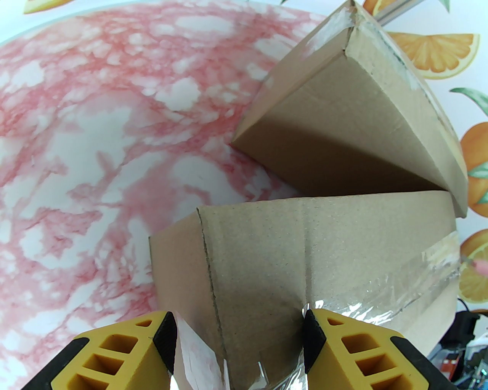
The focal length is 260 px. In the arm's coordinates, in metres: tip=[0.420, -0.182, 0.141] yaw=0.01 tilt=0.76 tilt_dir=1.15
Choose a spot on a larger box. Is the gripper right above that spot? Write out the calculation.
Larger box: pixel (344, 118)
Going straight down, the gripper lands at: (223, 314)
Gap right in the image ~ 0.101 m
Gap up in the image ~ 0.115 m
Image right, in the arm's axes = (cos(yaw), sin(yaw)) = (cos(0.01), sin(0.01)) = (1.000, 0.010)
Image up, in the arm's axes = (-sin(yaw), cos(yaw)) = (-0.010, 1.000)
Move = gap right * image right + gap up * image up = 0.101 * (1.000, 0.010) + 0.115 * (-0.010, 1.000) = (0.100, 0.116) m
New position = tip + move = (0.420, -0.182) + (0.100, 0.116) = (0.520, -0.066) m
Distance to move = sqrt(0.100**2 + 0.116**2) = 0.153 m
Lined up (within 0.02 m)? 0.153 >= 0.02, so no
